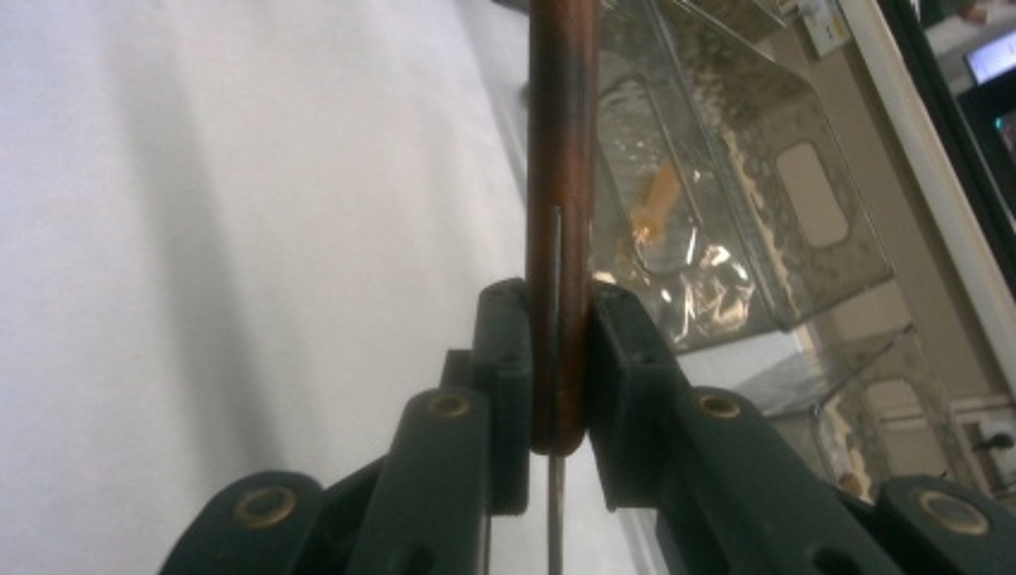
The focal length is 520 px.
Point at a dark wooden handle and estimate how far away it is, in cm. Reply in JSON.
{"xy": [554, 149], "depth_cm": 8.7}
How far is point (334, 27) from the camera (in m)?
0.193
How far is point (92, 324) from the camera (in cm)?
11.7
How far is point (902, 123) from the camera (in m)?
1.183
